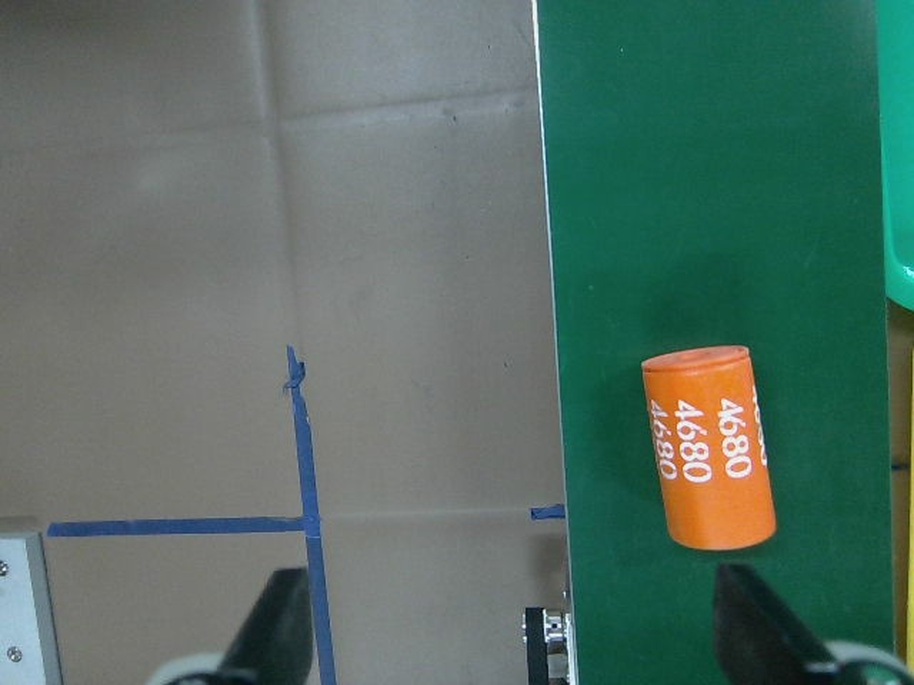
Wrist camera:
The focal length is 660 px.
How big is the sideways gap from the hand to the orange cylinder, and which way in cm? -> 8.8 centimeters right
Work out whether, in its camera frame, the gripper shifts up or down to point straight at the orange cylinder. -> up
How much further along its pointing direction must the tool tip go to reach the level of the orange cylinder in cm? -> 11.6 centimeters
